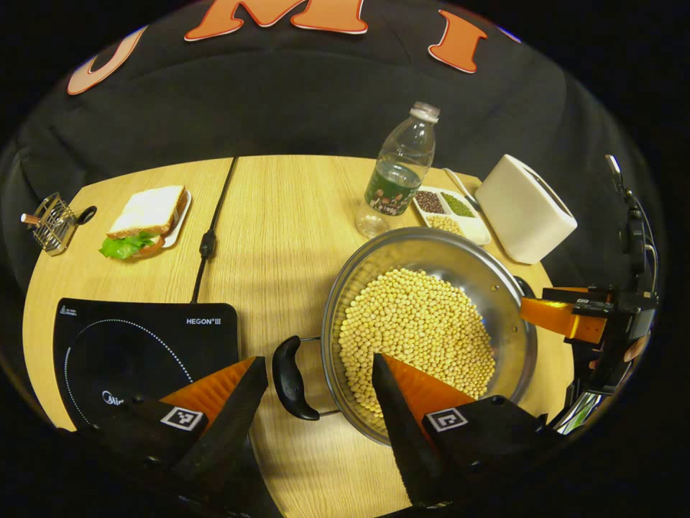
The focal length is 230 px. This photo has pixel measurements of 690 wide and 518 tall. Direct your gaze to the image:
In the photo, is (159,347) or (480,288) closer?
(159,347)

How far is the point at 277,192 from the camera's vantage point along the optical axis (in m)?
0.348

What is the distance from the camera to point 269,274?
0.853 ft

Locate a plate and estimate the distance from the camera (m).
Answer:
(183,215), 0.271 m

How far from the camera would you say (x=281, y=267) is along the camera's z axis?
26.8 cm

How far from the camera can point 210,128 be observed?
353mm

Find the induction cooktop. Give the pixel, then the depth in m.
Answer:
[144,352], 0.128 m

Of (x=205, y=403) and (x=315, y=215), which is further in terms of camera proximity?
(x=315, y=215)

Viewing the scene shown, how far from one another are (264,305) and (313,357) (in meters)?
0.082

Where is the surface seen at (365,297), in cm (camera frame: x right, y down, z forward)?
(2.3, 4.8, 25.2)

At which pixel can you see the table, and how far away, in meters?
(280, 237), 0.295 meters

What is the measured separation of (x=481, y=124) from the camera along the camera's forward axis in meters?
0.430

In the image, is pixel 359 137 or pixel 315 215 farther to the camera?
pixel 359 137

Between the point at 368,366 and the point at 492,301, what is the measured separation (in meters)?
0.180

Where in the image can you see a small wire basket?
(50, 223)

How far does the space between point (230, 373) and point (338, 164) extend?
443 millimetres

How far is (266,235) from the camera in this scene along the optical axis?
29.2cm

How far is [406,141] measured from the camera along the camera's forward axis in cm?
20.6

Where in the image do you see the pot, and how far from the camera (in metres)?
(428, 327), 0.246 metres

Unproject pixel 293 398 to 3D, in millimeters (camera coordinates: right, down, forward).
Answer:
(-33, 111, 132)

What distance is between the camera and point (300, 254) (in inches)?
11.26

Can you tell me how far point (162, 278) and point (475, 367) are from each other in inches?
15.80
